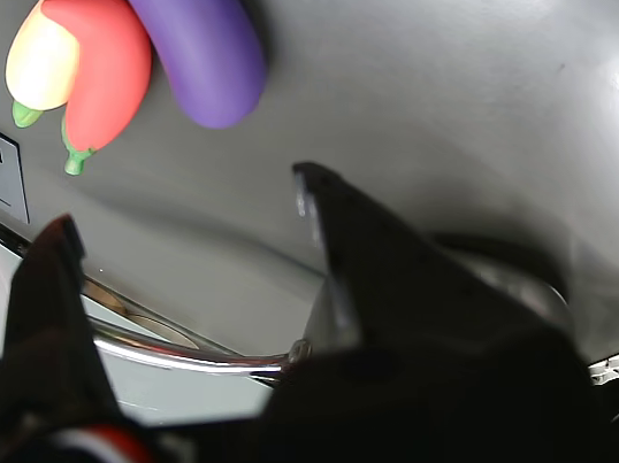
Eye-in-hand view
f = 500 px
1. When you look at this picture and think about how far things are from the camera, which would you say is nearer, pixel column 521, row 38 or pixel column 310, row 75?
That's pixel column 521, row 38.
2. Work out how far pixel column 534, row 160 is from the camera's viewpoint. Round it.
Roughly 22 centimeters.
3. Say how far pixel column 474, row 214 is from pixel column 605, row 176. Round it.
Roughly 8 centimeters.
4. How far do you reckon pixel column 310, row 75 is from pixel column 605, row 319? Round it.
About 28 centimeters.
5. which of pixel column 169, row 377 and pixel column 605, row 319 does the camera see from farther away
The farther one is pixel column 169, row 377.
6. I want to know how far pixel column 521, row 38 is from pixel column 534, row 160. Round it.
It comes to 7 centimeters.
7. Depth-wise, which is further back, pixel column 474, row 214 or pixel column 605, row 176?
Pixel column 474, row 214 sits farther back.
